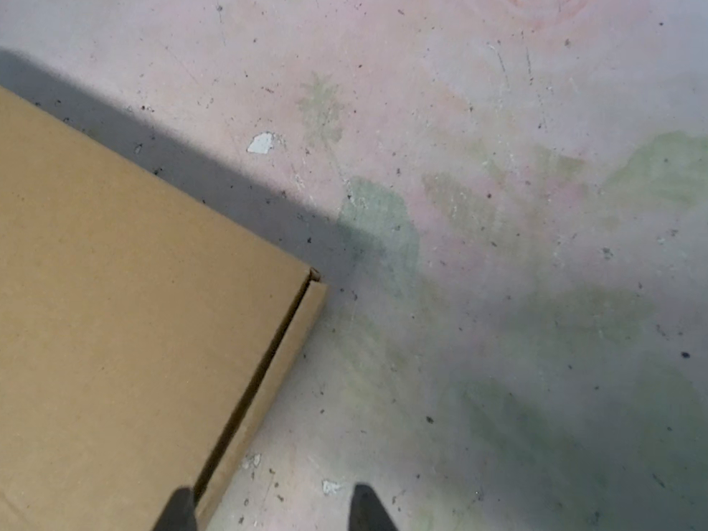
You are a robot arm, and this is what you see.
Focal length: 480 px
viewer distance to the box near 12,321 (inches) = 6.3
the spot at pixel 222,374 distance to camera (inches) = 6.2
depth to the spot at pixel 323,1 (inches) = 9.2
